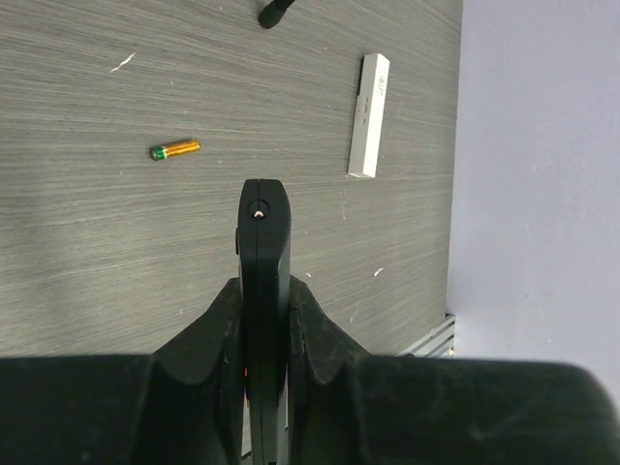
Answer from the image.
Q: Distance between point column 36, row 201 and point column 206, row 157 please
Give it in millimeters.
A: Approximately 145 millimeters
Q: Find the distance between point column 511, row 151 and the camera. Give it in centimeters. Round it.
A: Approximately 79 centimeters
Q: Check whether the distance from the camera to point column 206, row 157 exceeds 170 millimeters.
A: Yes
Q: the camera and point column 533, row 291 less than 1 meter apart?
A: Yes
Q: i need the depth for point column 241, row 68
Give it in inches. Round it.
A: Approximately 15 inches
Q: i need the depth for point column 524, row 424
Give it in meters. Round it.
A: Approximately 0.03 meters
